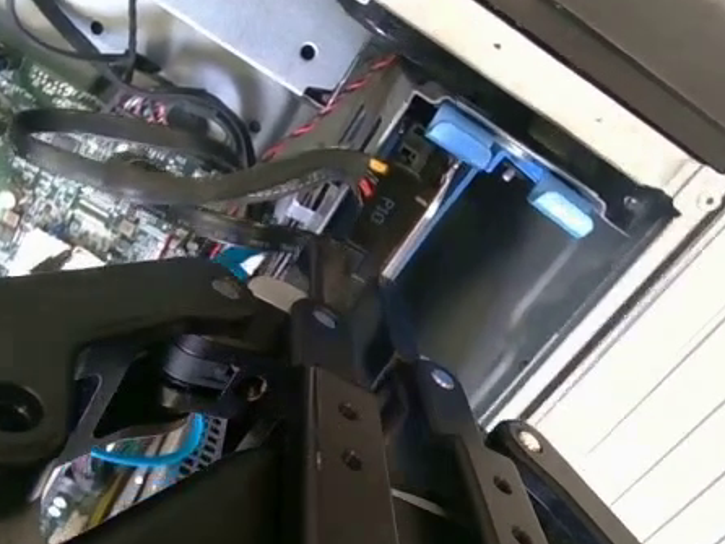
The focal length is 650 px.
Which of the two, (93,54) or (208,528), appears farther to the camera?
(93,54)

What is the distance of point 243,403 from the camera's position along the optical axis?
0.366ft

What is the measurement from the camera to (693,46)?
5.57 inches

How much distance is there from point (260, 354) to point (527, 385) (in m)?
0.09

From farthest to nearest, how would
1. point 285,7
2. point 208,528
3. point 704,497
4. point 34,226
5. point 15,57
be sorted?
point 704,497
point 34,226
point 15,57
point 285,7
point 208,528

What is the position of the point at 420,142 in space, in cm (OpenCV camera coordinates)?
(1.5, -3.3, 16.8)

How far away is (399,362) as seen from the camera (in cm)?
12.7

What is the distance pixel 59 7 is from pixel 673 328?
13.45 inches

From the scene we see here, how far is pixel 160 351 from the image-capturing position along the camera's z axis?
0.10 m

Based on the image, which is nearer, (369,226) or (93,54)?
(369,226)

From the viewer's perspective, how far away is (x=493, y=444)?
0.12m

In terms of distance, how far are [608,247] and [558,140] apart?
0.04 m

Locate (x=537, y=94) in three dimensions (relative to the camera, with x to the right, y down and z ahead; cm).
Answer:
(3.8, -3.9, 14.6)

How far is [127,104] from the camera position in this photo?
28.8 centimetres

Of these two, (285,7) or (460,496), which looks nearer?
(460,496)

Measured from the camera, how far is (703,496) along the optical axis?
39.2cm

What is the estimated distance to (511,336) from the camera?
201 mm

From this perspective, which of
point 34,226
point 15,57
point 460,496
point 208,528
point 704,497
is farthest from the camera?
point 704,497

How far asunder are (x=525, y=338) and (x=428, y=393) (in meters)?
0.08

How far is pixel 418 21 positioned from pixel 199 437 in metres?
0.17

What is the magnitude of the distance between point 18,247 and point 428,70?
9.64 inches

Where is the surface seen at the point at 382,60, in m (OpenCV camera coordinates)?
(0.006, -0.066, 0.207)

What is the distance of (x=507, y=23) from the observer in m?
0.14
